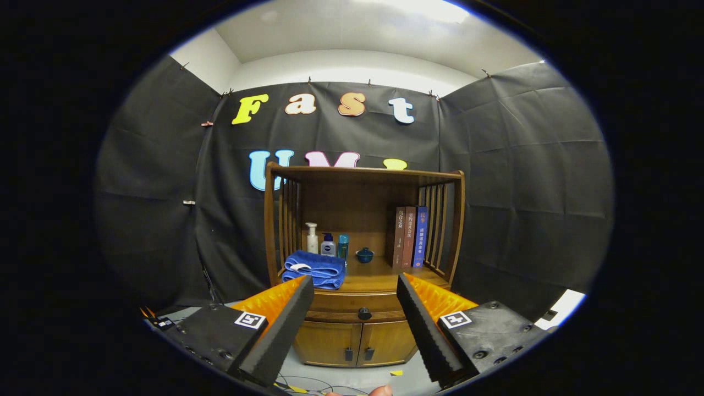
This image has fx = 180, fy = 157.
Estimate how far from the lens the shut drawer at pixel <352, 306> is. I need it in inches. 17.5 inches.
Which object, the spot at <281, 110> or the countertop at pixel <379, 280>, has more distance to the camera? The spot at <281, 110>.
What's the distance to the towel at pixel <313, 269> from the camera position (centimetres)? 49.1 centimetres.
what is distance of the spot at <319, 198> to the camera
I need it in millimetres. 786 millimetres.
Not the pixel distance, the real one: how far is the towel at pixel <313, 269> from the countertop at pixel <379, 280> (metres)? 0.215 metres.
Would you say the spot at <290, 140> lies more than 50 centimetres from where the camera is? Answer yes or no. Yes.
